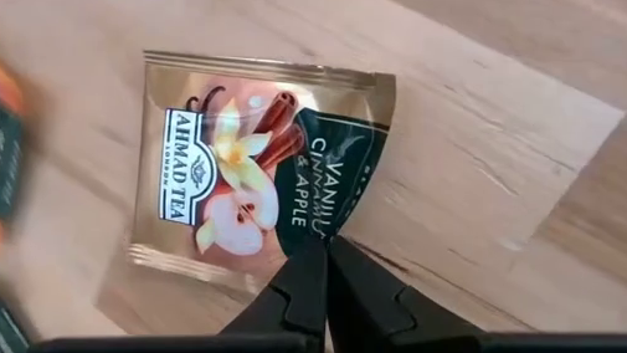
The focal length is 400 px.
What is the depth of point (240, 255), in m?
0.117
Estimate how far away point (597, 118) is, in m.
0.085
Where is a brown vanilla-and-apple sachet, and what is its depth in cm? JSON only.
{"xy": [266, 129], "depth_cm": 10.7}
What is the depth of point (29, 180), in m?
0.142
